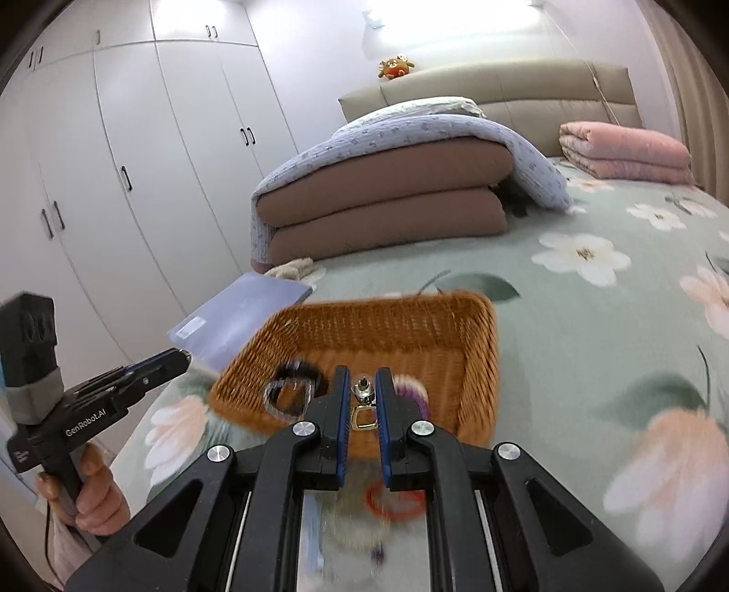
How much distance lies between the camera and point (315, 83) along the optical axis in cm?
150.4

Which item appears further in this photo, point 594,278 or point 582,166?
point 582,166

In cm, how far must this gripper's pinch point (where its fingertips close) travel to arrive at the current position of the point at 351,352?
22.4

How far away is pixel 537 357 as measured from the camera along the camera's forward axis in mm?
256

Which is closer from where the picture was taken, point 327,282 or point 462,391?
point 462,391

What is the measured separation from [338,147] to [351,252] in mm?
256

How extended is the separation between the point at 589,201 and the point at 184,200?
159.2 cm

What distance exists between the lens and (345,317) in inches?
13.74

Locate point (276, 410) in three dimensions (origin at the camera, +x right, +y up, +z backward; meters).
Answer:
(-0.085, -0.106, -0.253)

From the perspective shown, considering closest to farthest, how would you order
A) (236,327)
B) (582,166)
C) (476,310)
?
(476,310) < (236,327) < (582,166)

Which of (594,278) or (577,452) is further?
(594,278)

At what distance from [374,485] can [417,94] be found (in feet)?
5.598

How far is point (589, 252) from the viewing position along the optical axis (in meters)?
0.372

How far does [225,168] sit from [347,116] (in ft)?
2.642

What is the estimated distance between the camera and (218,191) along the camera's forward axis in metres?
1.268

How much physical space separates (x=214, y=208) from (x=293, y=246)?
87.8 centimetres

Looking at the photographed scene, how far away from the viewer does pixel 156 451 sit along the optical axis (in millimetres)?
289

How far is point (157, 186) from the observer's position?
3.056 feet

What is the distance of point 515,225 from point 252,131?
1.664 m

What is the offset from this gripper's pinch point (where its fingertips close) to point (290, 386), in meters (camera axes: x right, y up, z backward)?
(-0.080, -0.054, -0.158)

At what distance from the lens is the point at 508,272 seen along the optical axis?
1.336 ft

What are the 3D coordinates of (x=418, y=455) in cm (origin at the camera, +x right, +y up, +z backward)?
(1.6, -4.5, -7.2)

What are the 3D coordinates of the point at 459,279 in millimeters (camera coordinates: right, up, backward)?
(156, 39, -435)

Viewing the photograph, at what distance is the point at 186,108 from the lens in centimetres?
98.5

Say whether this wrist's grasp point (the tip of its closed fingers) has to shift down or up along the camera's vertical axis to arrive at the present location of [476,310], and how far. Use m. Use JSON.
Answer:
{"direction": "up", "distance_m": 0.029}

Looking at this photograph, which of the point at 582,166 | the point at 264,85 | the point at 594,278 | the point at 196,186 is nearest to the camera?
the point at 594,278

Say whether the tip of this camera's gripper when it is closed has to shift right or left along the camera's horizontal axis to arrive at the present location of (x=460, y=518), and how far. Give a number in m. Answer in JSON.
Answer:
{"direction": "right", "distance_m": 0.020}
